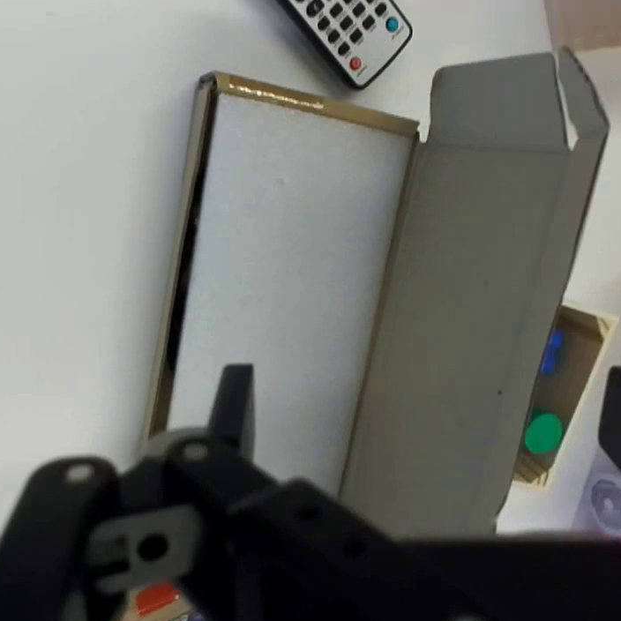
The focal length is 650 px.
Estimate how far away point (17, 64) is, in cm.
33.3
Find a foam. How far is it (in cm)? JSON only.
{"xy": [305, 170], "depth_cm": 37.0}
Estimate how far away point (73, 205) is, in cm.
36.3
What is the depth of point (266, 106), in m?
0.350
